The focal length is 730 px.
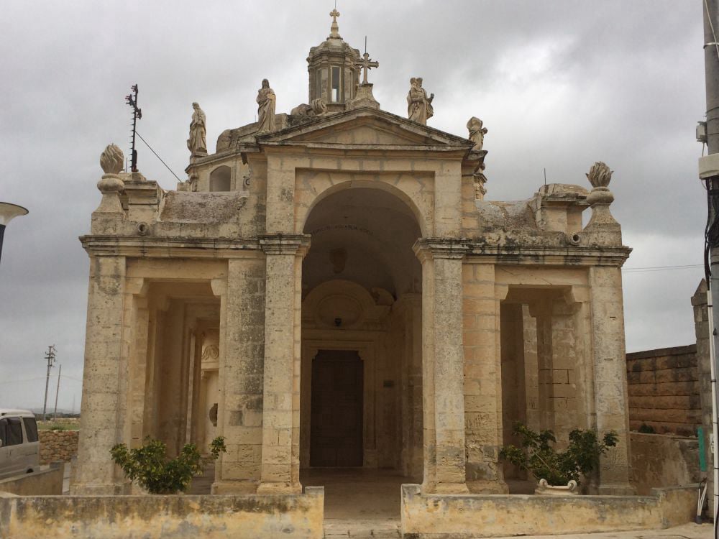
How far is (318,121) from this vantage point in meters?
13.1

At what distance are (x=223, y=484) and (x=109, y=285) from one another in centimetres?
396

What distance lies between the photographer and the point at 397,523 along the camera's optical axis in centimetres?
1155

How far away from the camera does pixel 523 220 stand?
14.3 metres

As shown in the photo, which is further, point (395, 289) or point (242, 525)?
point (395, 289)

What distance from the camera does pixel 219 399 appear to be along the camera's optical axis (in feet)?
41.8

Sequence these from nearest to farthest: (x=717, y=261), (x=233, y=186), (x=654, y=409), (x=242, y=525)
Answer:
(x=717, y=261) → (x=242, y=525) → (x=654, y=409) → (x=233, y=186)

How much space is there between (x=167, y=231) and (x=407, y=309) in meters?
6.78

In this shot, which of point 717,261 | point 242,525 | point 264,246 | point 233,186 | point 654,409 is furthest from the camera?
point 233,186

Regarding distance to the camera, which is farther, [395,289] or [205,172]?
[205,172]

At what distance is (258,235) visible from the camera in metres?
12.7

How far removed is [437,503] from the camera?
34.4ft

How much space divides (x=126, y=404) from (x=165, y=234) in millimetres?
3035

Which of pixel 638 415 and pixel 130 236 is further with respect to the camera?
pixel 638 415

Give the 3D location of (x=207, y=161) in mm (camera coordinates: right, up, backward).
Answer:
(-5246, 3733, -25156)

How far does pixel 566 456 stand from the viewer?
12.5 metres

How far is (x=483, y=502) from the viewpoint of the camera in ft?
34.3

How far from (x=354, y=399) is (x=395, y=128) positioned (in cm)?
855

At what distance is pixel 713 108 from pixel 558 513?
5875 millimetres

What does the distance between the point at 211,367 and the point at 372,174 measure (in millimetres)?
10948

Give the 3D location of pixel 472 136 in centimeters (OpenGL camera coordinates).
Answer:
(271, 317, -1745)

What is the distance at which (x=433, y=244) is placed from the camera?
12.9m

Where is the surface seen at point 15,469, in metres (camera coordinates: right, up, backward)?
(-6.55, -3.81, -13.88)
